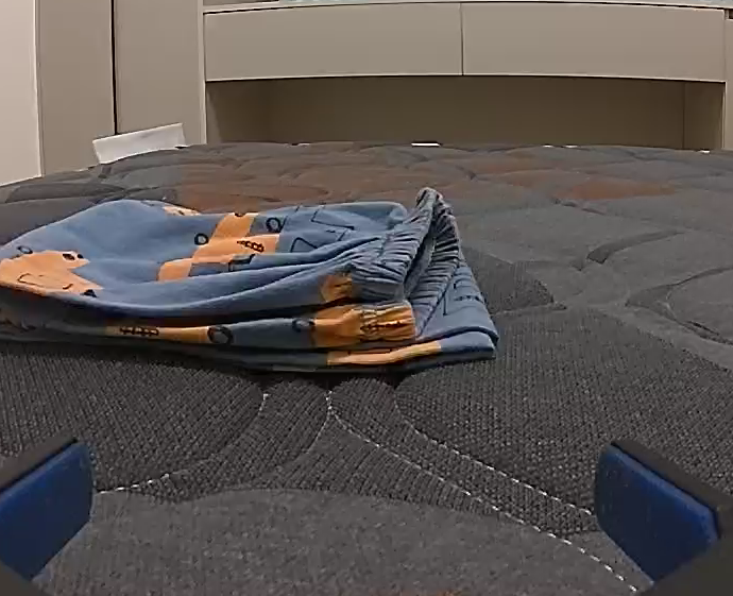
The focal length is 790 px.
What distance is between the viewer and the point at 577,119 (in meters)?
2.055

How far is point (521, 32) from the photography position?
6.098ft

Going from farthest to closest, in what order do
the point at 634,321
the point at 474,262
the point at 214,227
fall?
the point at 474,262 > the point at 214,227 > the point at 634,321

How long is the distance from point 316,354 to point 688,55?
179.0 centimetres

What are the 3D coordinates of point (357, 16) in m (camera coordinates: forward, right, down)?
(1.935, -0.021, -0.720)

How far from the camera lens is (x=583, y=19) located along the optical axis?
1.816 m

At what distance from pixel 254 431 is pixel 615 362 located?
0.139m

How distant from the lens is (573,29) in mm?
1828

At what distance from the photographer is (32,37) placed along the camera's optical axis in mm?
2117

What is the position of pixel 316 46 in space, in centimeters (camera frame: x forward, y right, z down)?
(198.0, -13.0, -65.4)

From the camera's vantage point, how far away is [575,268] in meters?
0.476

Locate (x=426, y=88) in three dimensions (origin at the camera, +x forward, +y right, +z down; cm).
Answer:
(212.8, 16.8, -57.7)

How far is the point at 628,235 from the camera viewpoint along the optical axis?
58.6cm

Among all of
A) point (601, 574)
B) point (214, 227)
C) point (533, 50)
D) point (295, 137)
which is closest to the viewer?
point (601, 574)

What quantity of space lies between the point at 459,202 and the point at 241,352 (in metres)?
0.478

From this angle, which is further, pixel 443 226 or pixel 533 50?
pixel 533 50

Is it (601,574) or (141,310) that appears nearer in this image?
(601,574)

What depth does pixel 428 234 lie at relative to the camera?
36.2 cm

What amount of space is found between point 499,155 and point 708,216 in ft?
2.047

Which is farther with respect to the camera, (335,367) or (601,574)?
(335,367)

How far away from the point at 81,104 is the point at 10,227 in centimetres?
166.4

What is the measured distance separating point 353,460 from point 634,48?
6.000ft

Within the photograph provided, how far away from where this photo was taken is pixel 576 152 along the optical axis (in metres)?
1.292
